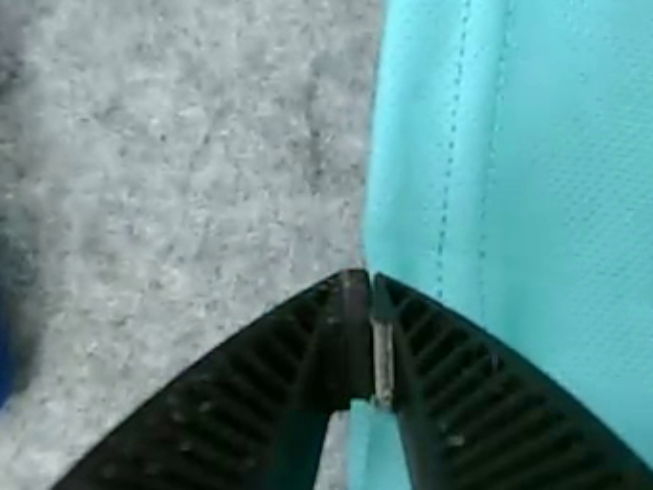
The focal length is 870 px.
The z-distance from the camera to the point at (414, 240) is 13.6 cm.
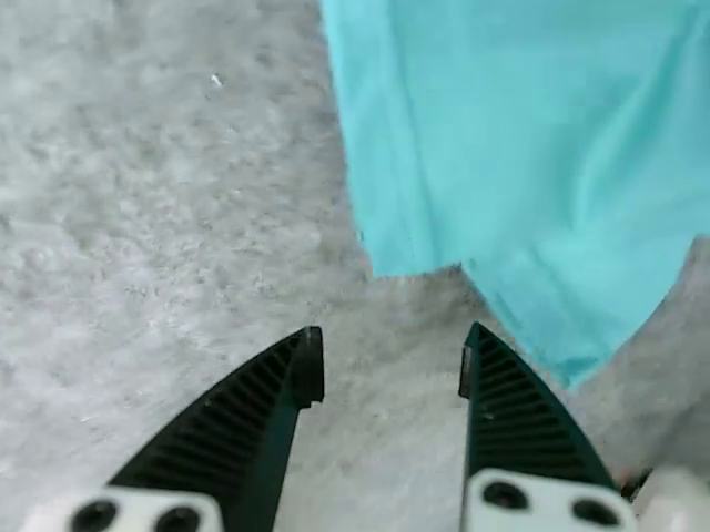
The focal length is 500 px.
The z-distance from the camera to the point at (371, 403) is 20.4 cm.
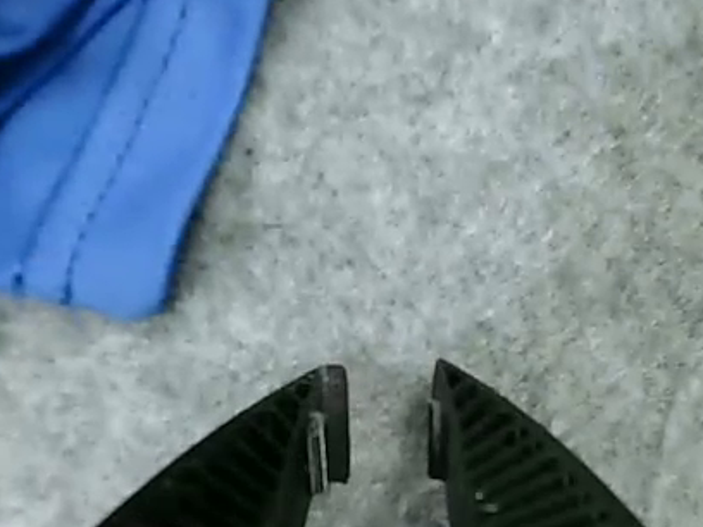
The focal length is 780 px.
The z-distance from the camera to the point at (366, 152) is 11.9 cm.
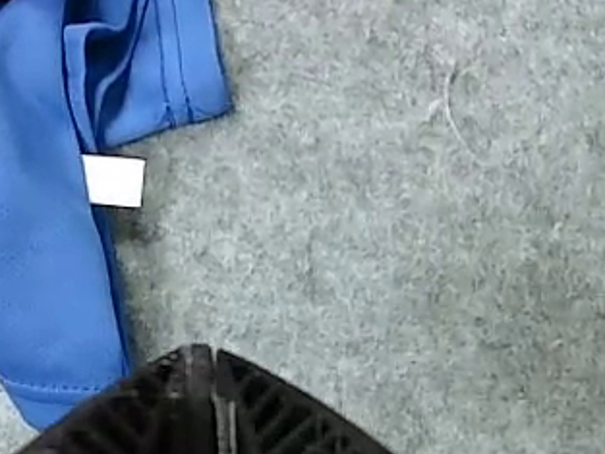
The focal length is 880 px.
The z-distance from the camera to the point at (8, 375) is 23.3 cm.
